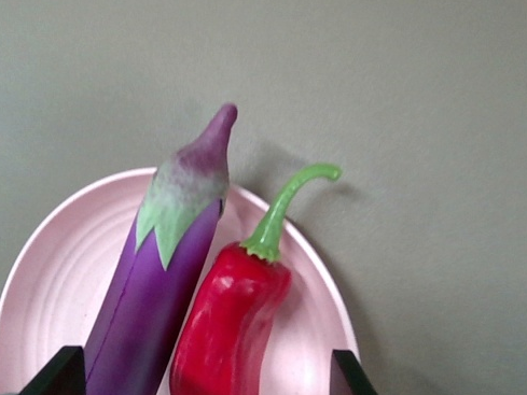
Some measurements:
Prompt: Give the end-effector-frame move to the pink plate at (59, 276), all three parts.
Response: 8.9 cm to the left / 2.1 cm up / 7.5 cm forward

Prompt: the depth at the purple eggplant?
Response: 17.0 cm

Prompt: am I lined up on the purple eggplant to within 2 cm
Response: No

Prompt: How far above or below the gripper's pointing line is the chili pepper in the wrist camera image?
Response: 0.9 cm up

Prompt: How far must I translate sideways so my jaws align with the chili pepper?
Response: 0.7 cm to the right

